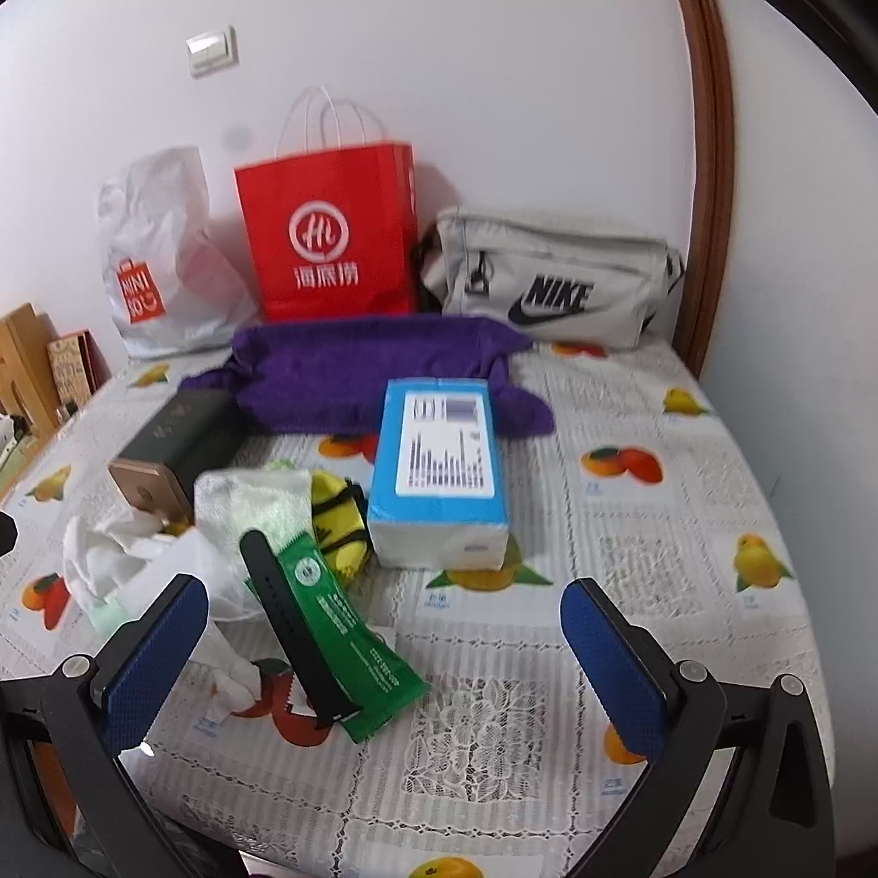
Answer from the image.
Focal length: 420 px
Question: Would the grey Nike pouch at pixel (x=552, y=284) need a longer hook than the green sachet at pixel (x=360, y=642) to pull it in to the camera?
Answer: yes

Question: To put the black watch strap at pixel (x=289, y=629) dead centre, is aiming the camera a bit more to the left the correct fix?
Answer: yes

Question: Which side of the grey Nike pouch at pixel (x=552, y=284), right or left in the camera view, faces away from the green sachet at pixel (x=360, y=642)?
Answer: right

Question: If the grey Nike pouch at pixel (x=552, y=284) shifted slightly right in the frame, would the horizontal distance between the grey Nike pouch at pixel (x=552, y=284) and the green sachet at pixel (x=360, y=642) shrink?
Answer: no

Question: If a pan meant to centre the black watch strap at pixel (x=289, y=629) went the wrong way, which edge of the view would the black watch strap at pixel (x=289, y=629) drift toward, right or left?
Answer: left

